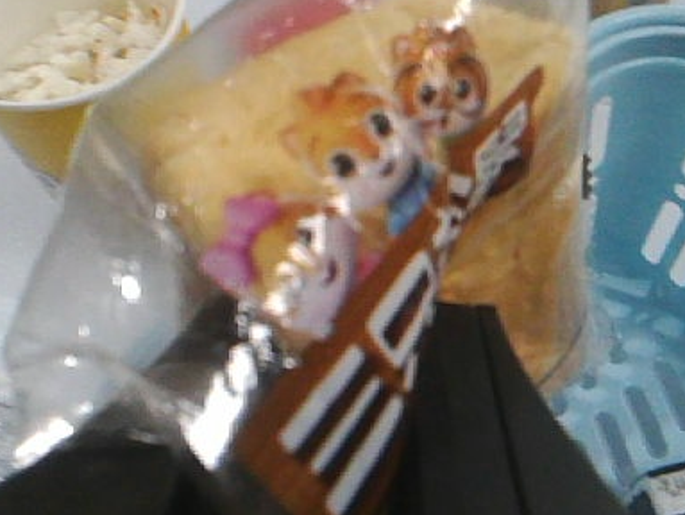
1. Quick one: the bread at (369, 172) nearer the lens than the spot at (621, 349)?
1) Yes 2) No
1)
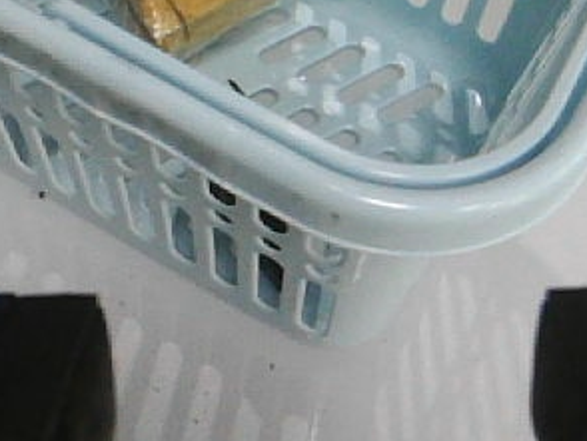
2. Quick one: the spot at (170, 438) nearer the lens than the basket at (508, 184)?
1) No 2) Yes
1)
